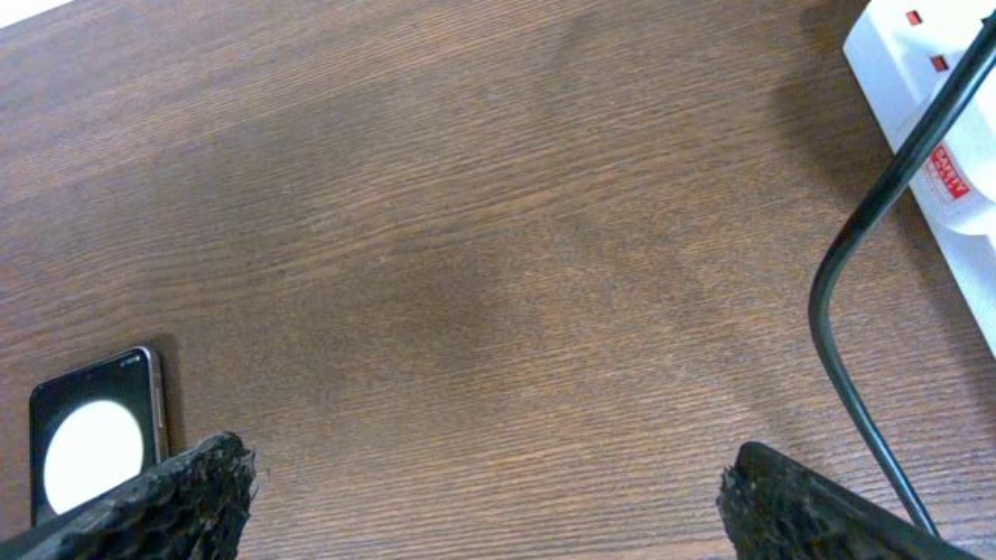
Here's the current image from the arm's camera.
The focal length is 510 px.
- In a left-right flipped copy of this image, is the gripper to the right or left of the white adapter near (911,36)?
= right
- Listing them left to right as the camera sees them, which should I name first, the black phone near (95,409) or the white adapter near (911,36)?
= the black phone
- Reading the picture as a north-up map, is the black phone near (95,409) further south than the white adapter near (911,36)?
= yes
